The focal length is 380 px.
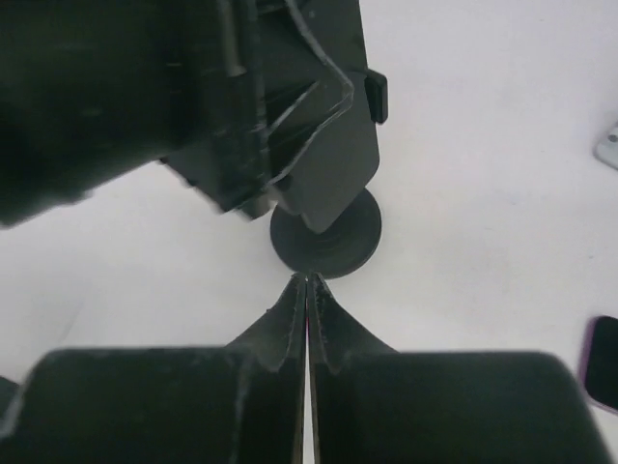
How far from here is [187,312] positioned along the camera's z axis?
1.219 ft

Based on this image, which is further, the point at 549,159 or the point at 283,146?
the point at 549,159

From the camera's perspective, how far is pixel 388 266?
1.166ft

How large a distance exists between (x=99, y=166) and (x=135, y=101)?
1.9 centimetres

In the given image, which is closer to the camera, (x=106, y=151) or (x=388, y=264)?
(x=106, y=151)

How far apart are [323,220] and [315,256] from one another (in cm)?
11.9

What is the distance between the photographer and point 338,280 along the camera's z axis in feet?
1.175

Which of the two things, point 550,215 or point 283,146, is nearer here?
point 283,146

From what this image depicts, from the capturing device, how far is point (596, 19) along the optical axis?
43.9cm

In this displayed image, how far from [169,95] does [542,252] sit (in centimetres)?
34.3

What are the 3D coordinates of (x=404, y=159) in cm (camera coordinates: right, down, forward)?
(10.1, -8.4, 40.4)

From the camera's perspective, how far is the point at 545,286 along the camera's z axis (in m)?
0.322

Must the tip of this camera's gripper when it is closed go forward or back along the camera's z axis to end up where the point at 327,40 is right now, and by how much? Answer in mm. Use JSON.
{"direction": "forward", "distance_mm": 22}

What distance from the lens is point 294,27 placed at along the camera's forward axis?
136 millimetres

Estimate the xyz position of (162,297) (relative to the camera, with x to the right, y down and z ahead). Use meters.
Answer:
(-0.151, 0.061, 0.384)

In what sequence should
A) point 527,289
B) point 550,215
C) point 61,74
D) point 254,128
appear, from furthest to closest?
point 550,215 > point 527,289 > point 254,128 > point 61,74

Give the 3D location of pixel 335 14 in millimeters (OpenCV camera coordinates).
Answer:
(11, -100, 169)

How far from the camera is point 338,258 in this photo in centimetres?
35.6

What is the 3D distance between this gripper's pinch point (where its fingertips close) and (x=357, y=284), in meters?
0.210

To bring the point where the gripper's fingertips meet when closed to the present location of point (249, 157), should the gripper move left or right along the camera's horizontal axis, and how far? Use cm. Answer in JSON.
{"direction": "left", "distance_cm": 1.9}

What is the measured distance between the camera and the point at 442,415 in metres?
0.030

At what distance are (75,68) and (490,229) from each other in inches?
13.75

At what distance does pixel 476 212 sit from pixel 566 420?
363mm

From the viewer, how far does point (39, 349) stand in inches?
15.16

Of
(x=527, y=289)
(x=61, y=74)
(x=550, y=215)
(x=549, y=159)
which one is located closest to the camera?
(x=61, y=74)

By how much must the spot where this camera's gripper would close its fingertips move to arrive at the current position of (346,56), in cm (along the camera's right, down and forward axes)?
(1.9, -10.7, 3.7)

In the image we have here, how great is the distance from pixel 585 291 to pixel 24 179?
38.0cm
